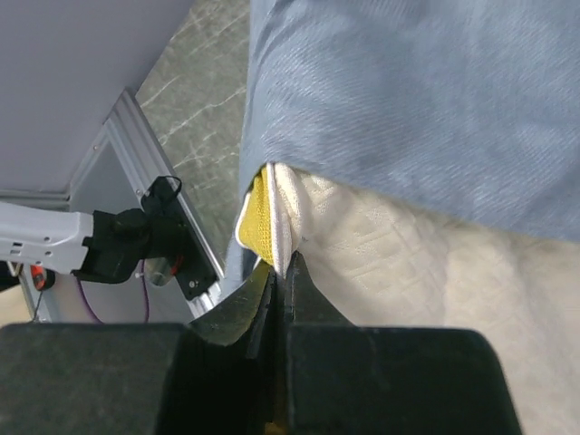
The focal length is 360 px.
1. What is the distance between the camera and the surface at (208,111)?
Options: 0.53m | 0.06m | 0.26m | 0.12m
0.53m
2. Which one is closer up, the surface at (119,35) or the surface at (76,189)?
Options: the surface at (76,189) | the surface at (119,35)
the surface at (119,35)
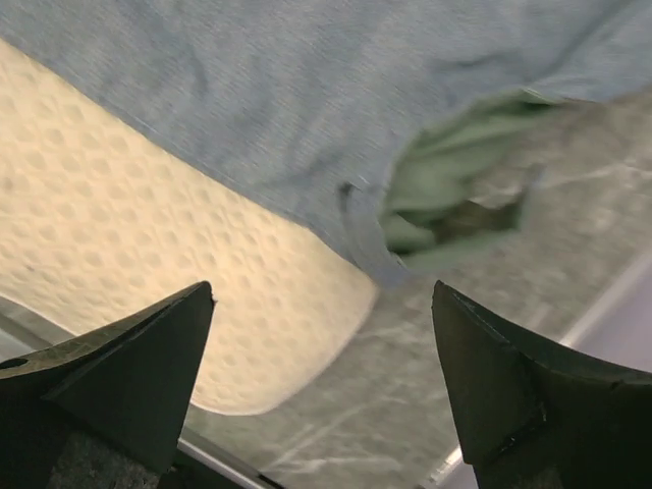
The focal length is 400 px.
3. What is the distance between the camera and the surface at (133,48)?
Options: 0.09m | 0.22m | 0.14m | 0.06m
0.22m
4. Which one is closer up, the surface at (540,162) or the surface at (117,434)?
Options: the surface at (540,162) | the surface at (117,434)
the surface at (117,434)
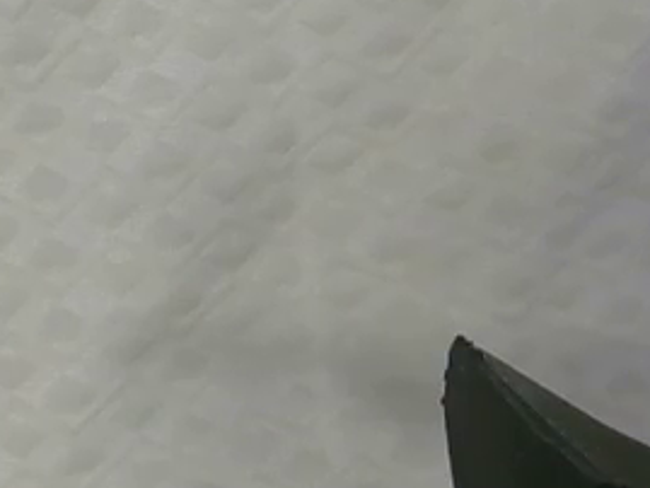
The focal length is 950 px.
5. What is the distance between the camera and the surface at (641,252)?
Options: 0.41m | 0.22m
0.22m
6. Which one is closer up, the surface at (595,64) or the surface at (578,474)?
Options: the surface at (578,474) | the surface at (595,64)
the surface at (578,474)
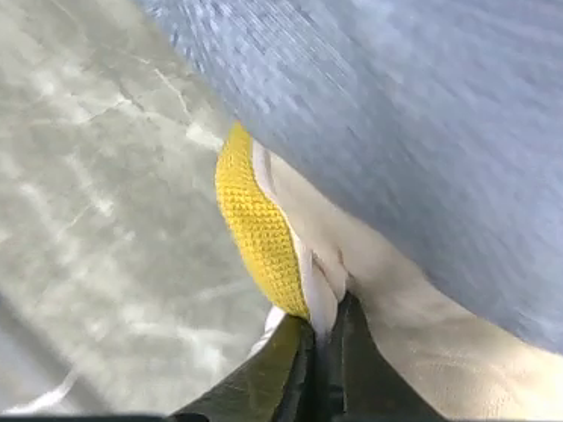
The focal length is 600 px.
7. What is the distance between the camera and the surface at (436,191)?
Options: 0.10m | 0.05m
0.10m
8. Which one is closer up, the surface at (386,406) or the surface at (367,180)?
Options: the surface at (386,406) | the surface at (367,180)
the surface at (386,406)
